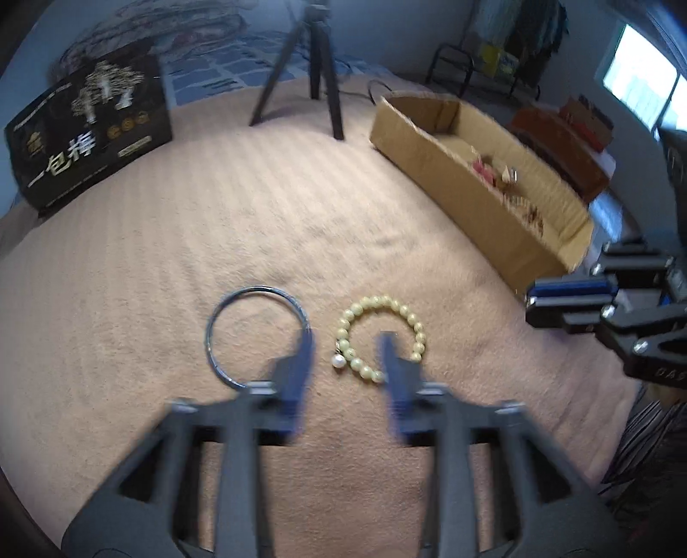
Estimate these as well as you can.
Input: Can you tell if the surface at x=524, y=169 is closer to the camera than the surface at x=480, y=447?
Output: no
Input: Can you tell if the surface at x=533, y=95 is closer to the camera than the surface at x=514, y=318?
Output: no
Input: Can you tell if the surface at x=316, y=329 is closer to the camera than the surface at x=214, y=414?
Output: no
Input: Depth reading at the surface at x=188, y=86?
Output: 40.0 centimetres
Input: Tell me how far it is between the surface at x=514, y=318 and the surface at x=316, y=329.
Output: 17.1 centimetres
